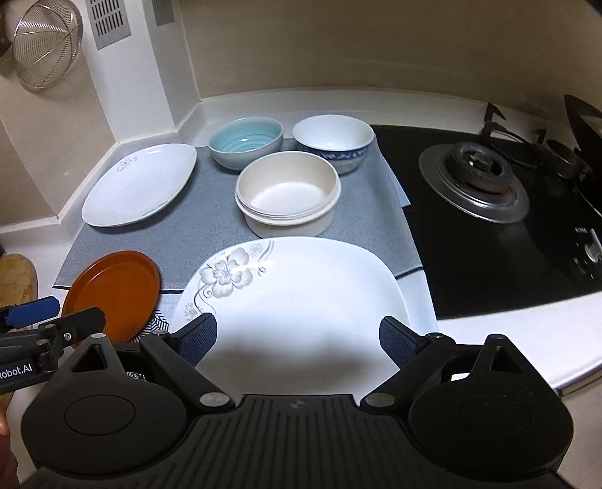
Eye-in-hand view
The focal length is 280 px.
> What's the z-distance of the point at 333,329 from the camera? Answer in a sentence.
In this image, the depth of the point at 333,329 is roughly 0.255m.
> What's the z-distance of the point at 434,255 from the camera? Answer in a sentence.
In this image, the depth of the point at 434,255 is roughly 0.301m.
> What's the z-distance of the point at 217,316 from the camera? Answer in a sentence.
In this image, the depth of the point at 217,316 is roughly 0.266m.
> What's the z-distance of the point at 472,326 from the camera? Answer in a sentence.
In this image, the depth of the point at 472,326 is roughly 0.244m.
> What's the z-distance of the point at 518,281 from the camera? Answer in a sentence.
In this image, the depth of the point at 518,281 is roughly 0.265m.
